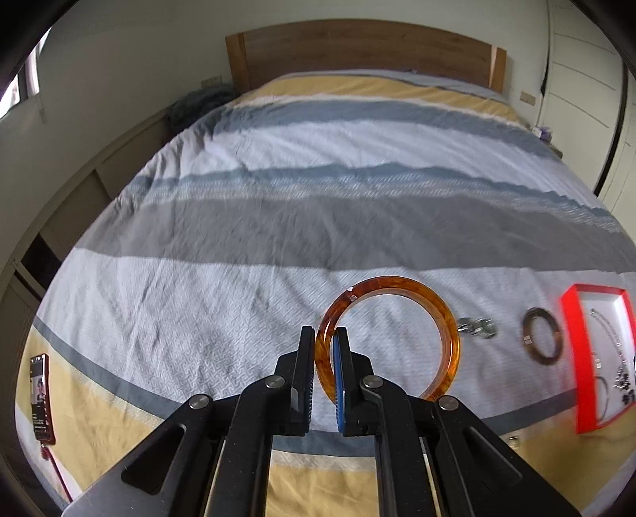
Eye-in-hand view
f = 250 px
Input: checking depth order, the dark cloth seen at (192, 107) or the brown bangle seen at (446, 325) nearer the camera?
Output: The brown bangle
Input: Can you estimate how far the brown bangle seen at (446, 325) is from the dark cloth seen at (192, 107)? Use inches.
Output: 68 inches
